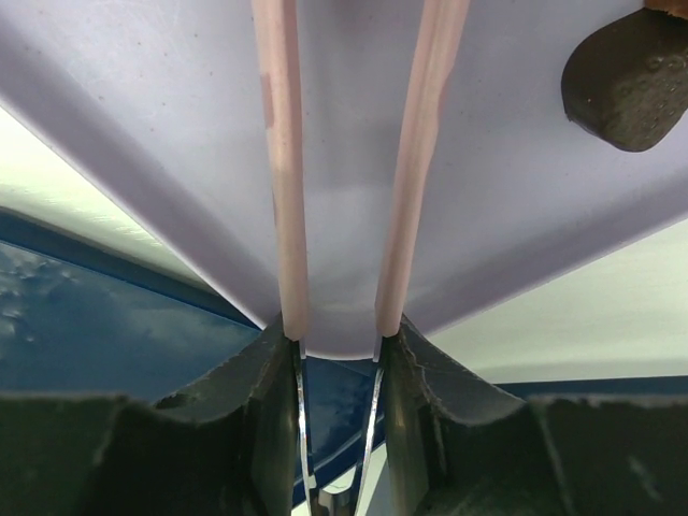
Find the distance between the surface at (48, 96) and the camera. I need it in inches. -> Approximately 4.0 inches.
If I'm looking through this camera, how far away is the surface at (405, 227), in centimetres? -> Approximately 10.2 centimetres.
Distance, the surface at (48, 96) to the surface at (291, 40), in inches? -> Approximately 2.3 inches.
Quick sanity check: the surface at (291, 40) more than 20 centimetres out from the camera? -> Nope.
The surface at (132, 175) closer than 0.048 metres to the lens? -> Nope.
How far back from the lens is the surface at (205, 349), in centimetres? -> Approximately 16.8 centimetres.
